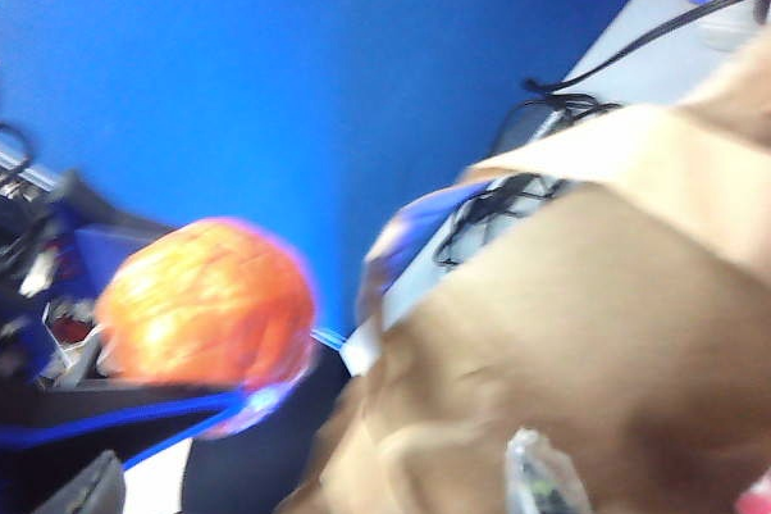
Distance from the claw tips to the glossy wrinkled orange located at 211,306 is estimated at 106 mm.
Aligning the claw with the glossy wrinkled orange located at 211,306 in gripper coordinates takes 44 mm to the left and 40 mm down.
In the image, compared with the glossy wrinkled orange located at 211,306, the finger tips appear lower.
